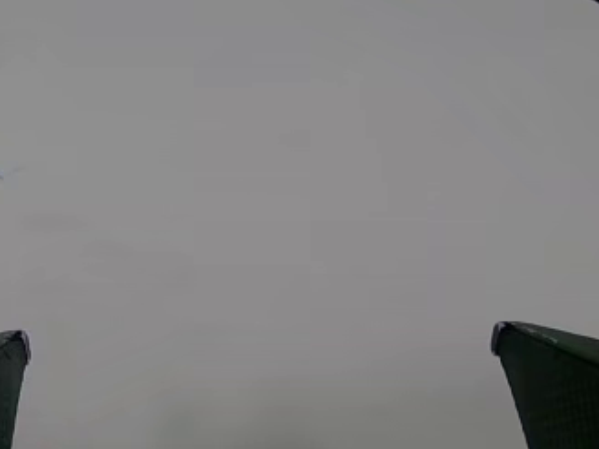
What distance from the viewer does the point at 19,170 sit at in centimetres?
23.3

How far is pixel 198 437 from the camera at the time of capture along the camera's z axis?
0.15 m

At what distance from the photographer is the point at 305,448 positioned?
152 mm

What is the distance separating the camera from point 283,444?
15.2cm

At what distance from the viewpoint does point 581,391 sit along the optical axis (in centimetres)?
8.7

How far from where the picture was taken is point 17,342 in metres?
0.10

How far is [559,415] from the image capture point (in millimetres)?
92
